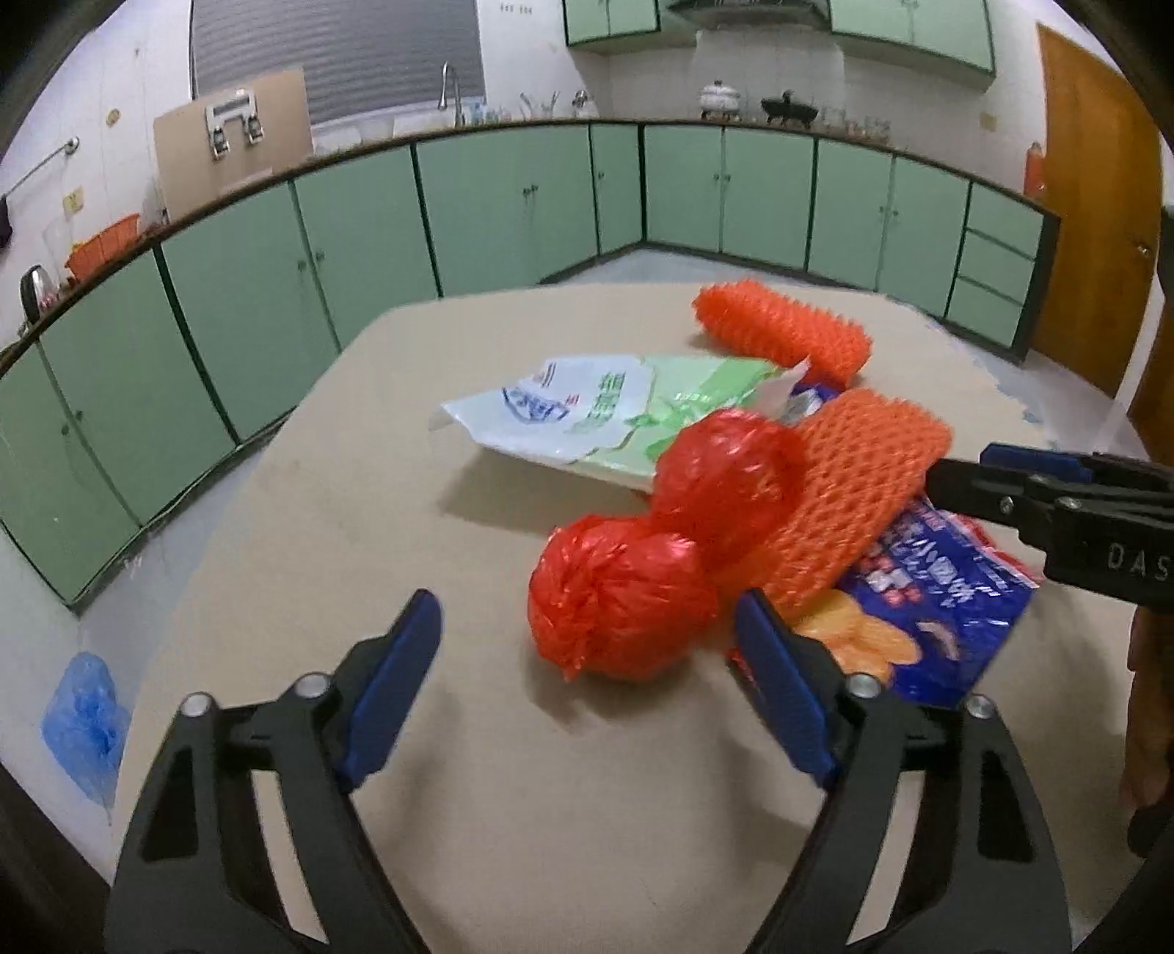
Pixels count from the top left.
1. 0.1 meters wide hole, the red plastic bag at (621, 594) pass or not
yep
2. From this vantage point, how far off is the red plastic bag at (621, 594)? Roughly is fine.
4 inches
